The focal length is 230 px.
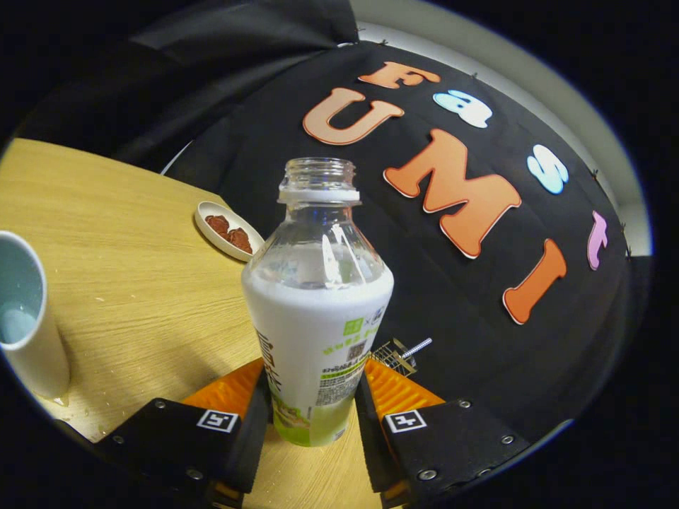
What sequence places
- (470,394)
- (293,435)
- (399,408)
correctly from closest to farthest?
(399,408) < (293,435) < (470,394)

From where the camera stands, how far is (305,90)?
0.678 meters

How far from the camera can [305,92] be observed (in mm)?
677

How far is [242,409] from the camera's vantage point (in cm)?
7.2

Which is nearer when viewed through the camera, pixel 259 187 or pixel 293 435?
pixel 293 435

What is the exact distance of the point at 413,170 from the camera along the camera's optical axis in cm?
55.9

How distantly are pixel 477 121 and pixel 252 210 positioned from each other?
0.835m

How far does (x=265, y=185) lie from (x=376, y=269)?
0.681 meters

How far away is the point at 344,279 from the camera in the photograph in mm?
72

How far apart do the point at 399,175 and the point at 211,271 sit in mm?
510

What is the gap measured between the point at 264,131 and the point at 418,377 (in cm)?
102.8

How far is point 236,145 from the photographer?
706 mm

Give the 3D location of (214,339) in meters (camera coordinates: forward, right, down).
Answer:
(0.193, -0.123, 0.098)

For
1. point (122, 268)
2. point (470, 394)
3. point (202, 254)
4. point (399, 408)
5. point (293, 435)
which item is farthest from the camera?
point (470, 394)

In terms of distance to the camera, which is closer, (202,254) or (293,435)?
(293,435)

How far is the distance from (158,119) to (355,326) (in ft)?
3.426

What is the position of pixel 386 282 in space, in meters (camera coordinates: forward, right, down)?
(0.080, 0.017, 0.011)

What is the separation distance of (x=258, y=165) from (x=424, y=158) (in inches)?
20.24

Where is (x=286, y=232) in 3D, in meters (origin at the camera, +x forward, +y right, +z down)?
(0.082, -0.019, -0.009)

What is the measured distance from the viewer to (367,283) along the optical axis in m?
0.074

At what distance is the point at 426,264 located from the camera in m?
0.542

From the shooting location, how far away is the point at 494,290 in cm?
50.7

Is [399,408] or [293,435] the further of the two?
[293,435]
